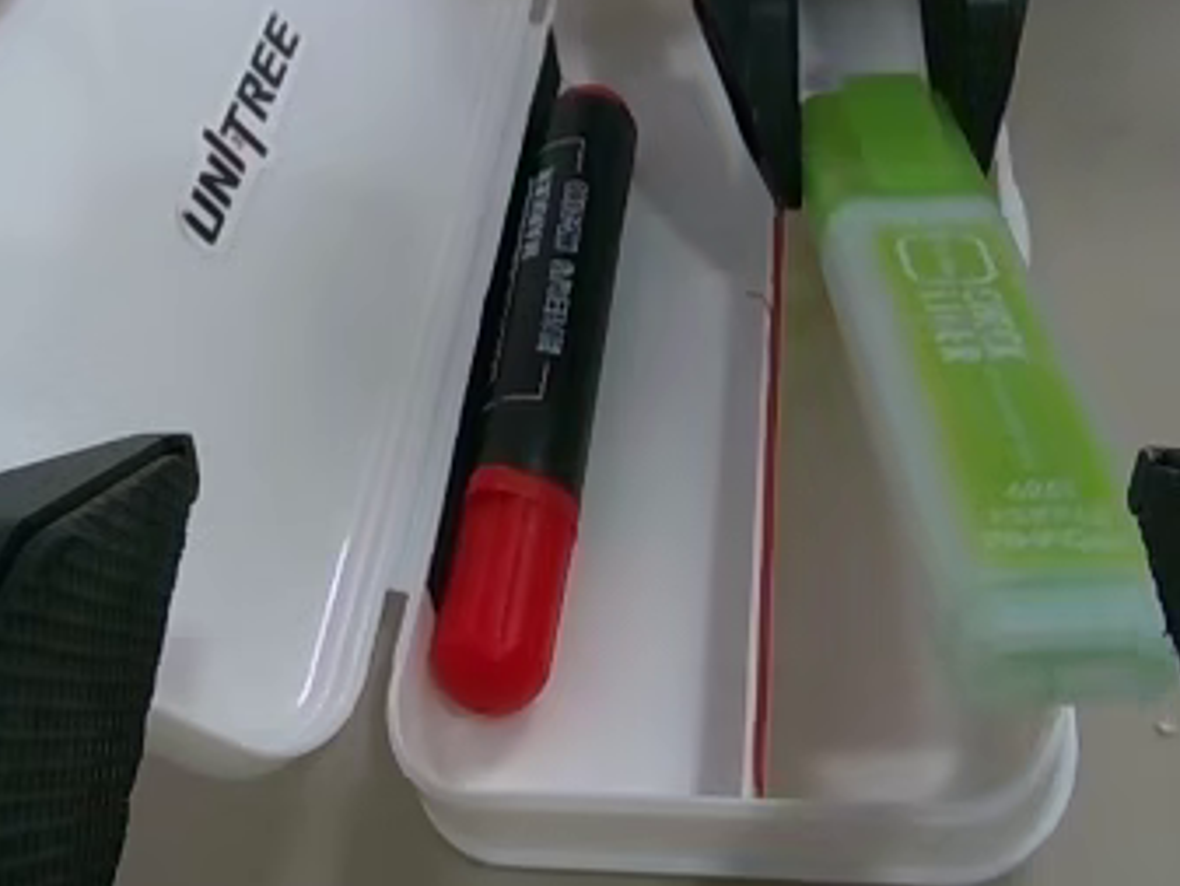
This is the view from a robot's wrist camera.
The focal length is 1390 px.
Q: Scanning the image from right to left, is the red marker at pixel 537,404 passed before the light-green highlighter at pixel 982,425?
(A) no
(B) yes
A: A
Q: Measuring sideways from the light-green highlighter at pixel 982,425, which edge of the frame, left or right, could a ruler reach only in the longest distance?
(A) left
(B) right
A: A
